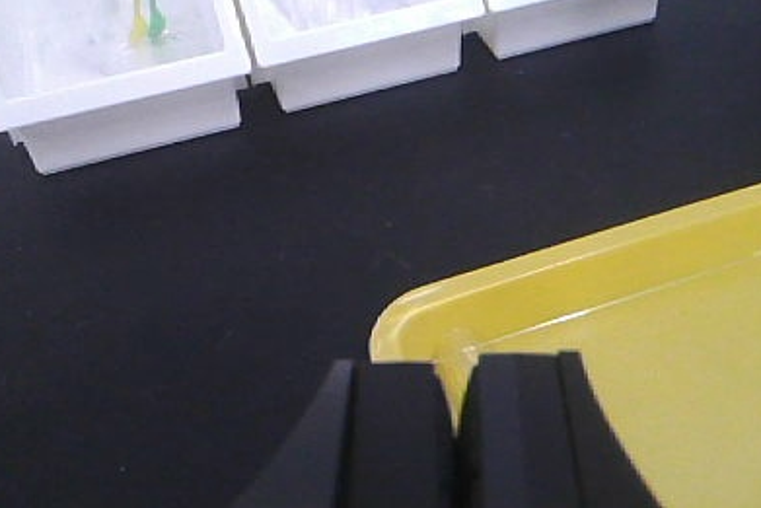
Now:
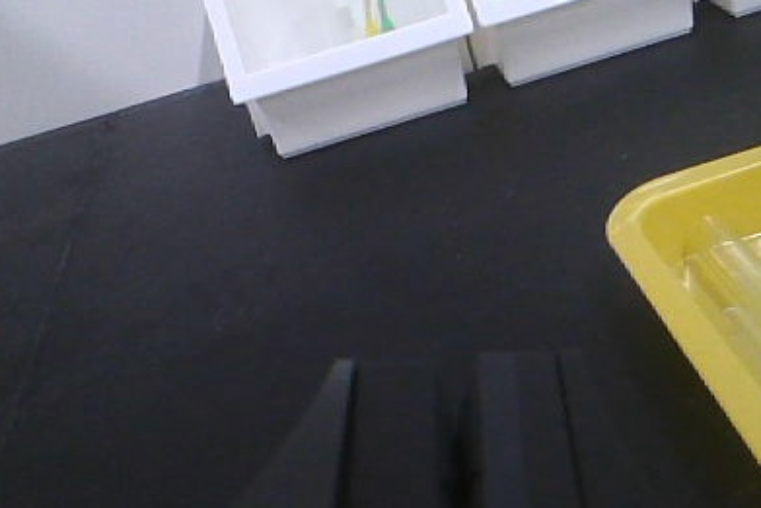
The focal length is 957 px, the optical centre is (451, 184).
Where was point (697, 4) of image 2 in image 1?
[466, 38]
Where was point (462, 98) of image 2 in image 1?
[235, 122]
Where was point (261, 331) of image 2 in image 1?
[27, 411]
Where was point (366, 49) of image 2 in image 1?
[136, 83]
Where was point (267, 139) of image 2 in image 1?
[22, 148]
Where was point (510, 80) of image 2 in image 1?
[285, 107]
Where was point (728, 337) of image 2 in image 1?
hidden
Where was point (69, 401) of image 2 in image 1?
out of view
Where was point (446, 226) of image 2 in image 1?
[217, 292]
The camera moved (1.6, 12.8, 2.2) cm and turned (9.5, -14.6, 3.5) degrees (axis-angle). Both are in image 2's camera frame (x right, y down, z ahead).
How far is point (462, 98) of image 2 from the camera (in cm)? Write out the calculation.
In image 1: (235, 122)
Lens distortion: small
Without the rotation = (235, 122) rotated by (-9.5, 14.6, -3.5) degrees = (484, 287)
Parallax in y = 287 - 98 = 189 px
Pixels from centre = 287 - 184 = 103 px
Depth = (focal length · move down - pixels from centre · move ahead) / parallax = (957 · 12.8 - 103 · 2.2) / 189 = (12249.6 - 226.6) / 189 = 12023 / 189 = 63.6 cm
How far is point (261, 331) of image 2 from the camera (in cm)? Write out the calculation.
In image 1: (27, 411)
Lens distortion: small
Without the rotation = (27, 411) rotated by (-9.5, 14.6, -3.5) degrees = (299, 582)
Parallax in y = 582 - 331 = 251 px
Pixels from centre = 582 - 184 = 398 px
Depth = (focal length · move down - pixels from centre · move ahead) / parallax = (957 · 12.8 - 398 · 2.2) / 251 = (12249.6 - 875.6) / 251 = 11374 / 251 = 45.3 cm
